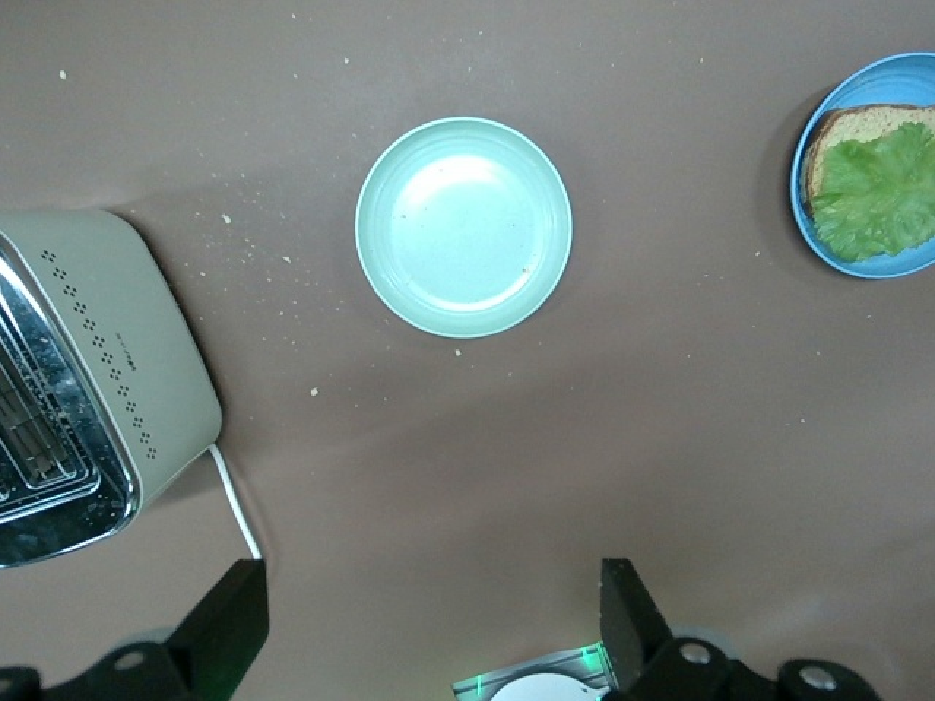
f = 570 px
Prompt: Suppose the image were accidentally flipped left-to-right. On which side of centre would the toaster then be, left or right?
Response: right

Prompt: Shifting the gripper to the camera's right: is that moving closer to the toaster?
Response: no

